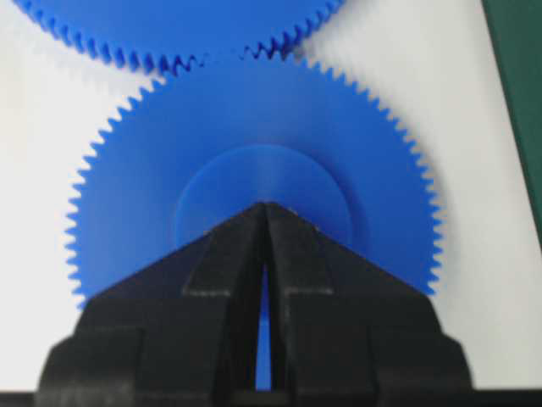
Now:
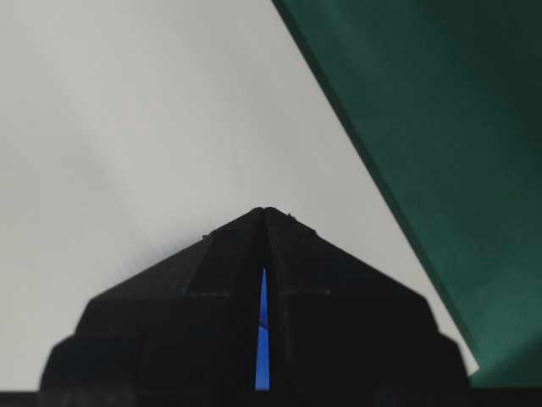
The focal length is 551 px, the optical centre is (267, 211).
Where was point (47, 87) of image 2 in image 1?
out of view
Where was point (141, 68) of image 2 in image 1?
out of view
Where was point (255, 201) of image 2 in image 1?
out of view
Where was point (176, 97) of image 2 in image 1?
out of view
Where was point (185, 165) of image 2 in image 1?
out of view
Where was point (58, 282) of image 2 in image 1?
out of view
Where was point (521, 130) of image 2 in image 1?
out of view
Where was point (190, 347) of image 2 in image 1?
on the gripper
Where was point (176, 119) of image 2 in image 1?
out of view
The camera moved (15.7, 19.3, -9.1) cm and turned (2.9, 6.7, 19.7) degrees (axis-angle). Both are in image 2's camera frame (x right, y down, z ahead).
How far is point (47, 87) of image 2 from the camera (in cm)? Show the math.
In image 1: out of view, so can't triangulate
Depth by eye: about 28.2 cm
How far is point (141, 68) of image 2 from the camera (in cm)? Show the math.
In image 1: out of view, so can't triangulate
Depth by eye: about 28.9 cm
